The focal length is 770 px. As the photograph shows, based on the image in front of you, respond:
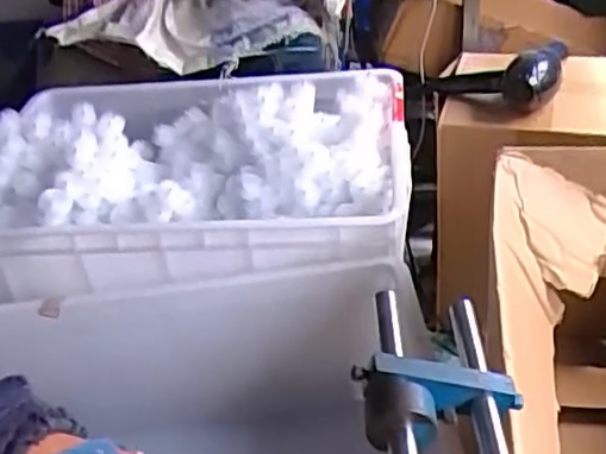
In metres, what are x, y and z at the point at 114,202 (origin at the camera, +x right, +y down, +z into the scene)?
(-0.260, -0.034, 1.062)

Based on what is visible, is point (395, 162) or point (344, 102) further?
point (344, 102)

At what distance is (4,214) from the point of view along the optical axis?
1067 millimetres

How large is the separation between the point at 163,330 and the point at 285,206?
0.758 ft

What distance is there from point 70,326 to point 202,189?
0.841ft

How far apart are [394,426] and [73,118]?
0.857m

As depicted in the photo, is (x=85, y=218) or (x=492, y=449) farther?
(x=85, y=218)

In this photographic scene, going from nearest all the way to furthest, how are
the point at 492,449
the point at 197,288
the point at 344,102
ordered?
the point at 492,449 < the point at 197,288 < the point at 344,102

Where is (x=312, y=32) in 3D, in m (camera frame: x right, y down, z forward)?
(0.016, -0.333, 1.327)

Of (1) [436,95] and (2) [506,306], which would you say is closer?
(2) [506,306]

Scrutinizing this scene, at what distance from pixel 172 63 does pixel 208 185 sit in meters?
0.332

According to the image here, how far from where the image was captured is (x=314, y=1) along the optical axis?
1344mm

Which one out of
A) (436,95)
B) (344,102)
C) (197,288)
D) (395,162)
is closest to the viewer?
(197,288)

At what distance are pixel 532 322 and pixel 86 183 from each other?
0.615 meters

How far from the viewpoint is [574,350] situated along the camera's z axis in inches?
40.87

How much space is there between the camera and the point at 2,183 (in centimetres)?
105.8

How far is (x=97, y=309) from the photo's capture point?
99.4cm

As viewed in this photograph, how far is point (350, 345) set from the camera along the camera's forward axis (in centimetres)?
99.1

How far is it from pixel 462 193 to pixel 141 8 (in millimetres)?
637

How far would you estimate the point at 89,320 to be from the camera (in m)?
1.009

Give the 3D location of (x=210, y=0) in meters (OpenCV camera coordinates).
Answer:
(-0.163, -0.397, 1.358)

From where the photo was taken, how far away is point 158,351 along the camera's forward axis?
3.410 feet

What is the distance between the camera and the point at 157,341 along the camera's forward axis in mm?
1028
